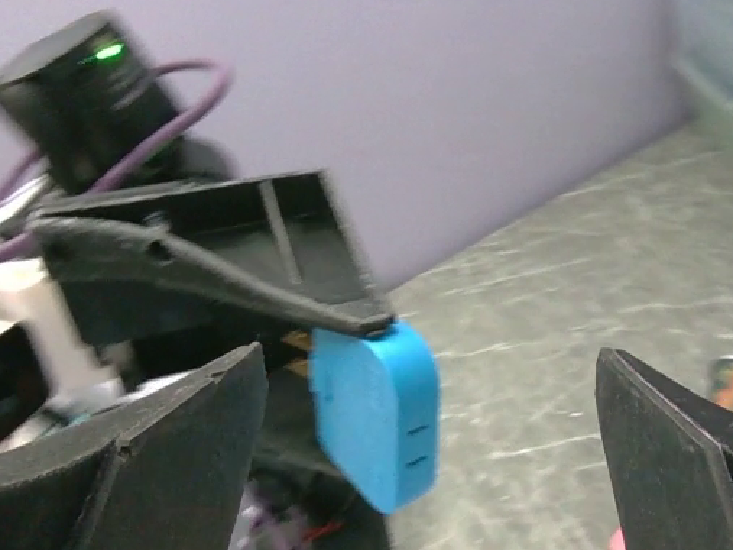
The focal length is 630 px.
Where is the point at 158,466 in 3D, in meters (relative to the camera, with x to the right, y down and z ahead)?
(-0.032, 0.030, 0.102)

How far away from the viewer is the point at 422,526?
58.8 cm

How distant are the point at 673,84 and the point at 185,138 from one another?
0.67 m

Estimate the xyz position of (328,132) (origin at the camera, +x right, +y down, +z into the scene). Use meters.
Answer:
(-0.041, -0.165, 0.742)

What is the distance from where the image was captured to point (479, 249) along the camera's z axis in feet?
2.68

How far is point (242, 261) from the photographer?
222 millimetres

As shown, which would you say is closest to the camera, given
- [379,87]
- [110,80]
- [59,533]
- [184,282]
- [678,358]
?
[59,533]

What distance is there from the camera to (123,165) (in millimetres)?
298

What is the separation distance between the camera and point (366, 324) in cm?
18.8

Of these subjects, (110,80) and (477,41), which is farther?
(477,41)

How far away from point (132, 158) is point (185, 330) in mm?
83

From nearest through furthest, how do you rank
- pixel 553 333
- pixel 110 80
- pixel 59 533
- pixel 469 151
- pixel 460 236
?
pixel 59 533 < pixel 110 80 < pixel 553 333 < pixel 469 151 < pixel 460 236

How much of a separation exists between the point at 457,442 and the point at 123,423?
1.851 ft

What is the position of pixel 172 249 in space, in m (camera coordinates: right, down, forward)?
(-0.061, -0.008, 0.213)

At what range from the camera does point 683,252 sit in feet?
2.10

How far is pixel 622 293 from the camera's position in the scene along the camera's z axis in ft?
2.12

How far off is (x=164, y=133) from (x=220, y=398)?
0.20m

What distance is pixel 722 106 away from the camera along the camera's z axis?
1.936 feet

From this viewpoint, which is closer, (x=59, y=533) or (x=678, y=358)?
(x=59, y=533)

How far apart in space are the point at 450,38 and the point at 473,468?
0.46 metres

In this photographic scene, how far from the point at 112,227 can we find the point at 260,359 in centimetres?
9.0

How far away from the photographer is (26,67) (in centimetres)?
29.3
